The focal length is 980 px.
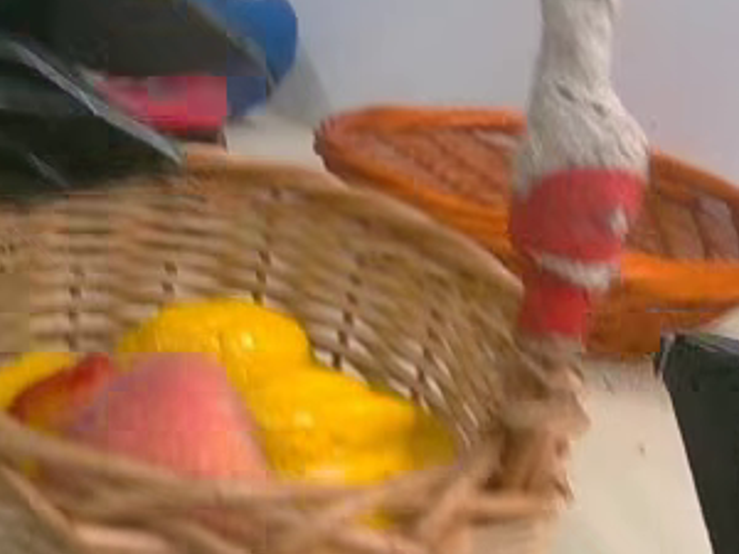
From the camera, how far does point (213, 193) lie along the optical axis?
351mm

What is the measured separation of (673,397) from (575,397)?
92 millimetres

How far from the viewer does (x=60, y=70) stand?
0.496ft

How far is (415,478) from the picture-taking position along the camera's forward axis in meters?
0.180

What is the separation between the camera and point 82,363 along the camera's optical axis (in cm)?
29.3

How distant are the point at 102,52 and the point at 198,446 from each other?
0.105 metres

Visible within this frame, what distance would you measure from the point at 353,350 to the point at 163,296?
72mm

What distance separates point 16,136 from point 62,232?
0.178 metres

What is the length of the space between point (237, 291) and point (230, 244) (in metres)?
0.018

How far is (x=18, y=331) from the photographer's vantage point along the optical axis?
32.1 cm

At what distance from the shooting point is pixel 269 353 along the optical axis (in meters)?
0.330

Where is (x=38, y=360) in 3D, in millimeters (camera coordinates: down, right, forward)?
(27, -107, 305)

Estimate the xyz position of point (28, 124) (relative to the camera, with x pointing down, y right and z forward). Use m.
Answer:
(-0.024, -0.054, 0.151)

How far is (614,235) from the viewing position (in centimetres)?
18.8

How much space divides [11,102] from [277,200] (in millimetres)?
209

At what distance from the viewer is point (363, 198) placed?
13.91 inches

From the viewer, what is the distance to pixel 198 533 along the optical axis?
0.558 feet

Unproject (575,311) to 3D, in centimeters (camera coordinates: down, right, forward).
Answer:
(0.7, 3.8, 18.9)
